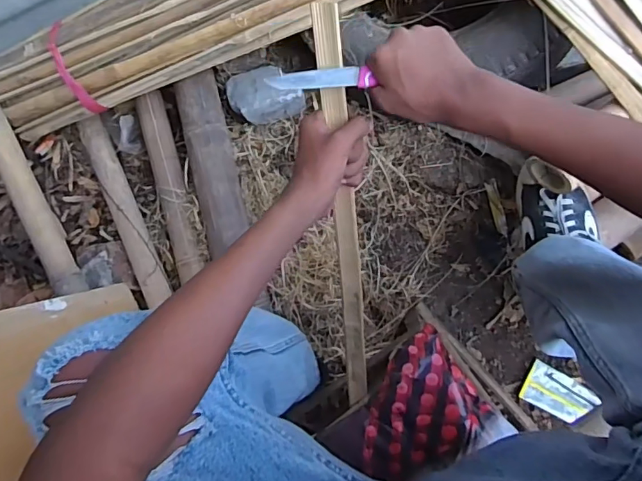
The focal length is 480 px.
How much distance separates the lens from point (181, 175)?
888mm

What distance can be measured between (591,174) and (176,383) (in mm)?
342

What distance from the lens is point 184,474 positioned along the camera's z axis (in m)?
0.394

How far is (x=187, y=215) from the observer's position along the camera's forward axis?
864mm

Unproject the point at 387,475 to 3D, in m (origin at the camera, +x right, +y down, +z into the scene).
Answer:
(0.083, 0.283, 0.613)

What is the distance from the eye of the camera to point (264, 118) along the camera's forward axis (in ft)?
2.997

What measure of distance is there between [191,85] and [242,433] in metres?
0.649

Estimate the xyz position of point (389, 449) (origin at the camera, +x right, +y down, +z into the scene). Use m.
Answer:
(0.086, 0.252, 0.611)

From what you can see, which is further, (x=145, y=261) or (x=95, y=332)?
(x=145, y=261)

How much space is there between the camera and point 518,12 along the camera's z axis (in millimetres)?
703

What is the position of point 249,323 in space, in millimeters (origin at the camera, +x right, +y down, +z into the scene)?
(-97, 111, 676)

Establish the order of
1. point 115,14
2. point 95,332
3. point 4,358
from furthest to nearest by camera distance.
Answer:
point 115,14, point 4,358, point 95,332

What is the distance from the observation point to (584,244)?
55.5 centimetres

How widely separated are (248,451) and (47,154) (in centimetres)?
78.3

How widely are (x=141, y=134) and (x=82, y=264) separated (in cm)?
26.4

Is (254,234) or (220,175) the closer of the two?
(254,234)

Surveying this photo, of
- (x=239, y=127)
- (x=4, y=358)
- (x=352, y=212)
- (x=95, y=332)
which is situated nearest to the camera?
(x=95, y=332)

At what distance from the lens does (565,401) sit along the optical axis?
2.812 feet

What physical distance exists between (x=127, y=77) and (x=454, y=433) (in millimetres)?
751

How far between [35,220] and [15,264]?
17.3cm

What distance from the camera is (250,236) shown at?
0.416 metres

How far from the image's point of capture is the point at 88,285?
85.3 cm

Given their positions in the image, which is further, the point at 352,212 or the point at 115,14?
the point at 115,14
